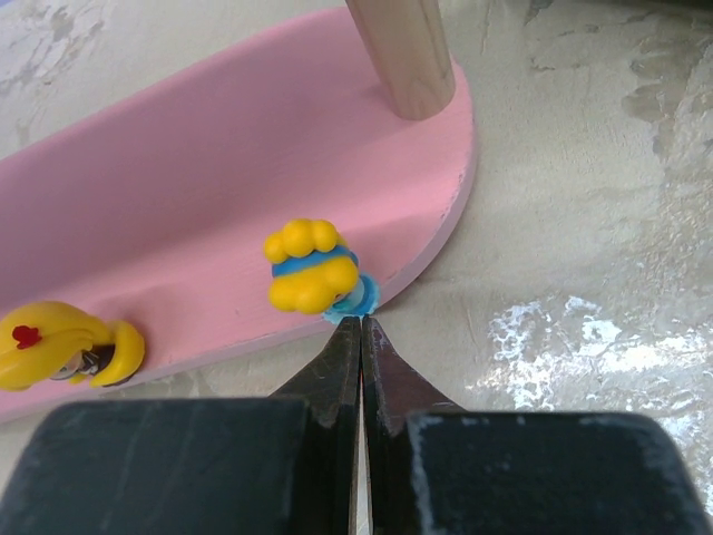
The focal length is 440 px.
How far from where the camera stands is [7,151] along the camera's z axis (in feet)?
1.16

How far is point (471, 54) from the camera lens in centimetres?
23.0

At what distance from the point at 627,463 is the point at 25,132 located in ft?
1.51

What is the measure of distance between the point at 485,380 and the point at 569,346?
36mm

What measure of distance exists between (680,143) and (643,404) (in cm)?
10.9

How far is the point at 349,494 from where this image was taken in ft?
0.20

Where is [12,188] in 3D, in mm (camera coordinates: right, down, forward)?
(-229, -56, 281)

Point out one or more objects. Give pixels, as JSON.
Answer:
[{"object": "blue band", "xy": [289, 266]}]

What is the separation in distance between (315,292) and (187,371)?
132 mm

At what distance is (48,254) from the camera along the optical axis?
25.0 centimetres

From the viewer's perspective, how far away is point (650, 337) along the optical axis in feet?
0.53

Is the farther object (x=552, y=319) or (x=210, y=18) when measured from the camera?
(x=210, y=18)

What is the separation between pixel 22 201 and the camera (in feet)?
0.90

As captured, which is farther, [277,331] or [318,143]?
[318,143]

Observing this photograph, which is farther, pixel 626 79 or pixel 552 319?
pixel 626 79

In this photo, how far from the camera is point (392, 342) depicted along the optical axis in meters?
0.20

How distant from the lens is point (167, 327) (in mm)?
203

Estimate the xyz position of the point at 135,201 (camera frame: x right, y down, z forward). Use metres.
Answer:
(-0.126, -0.040, 0.238)
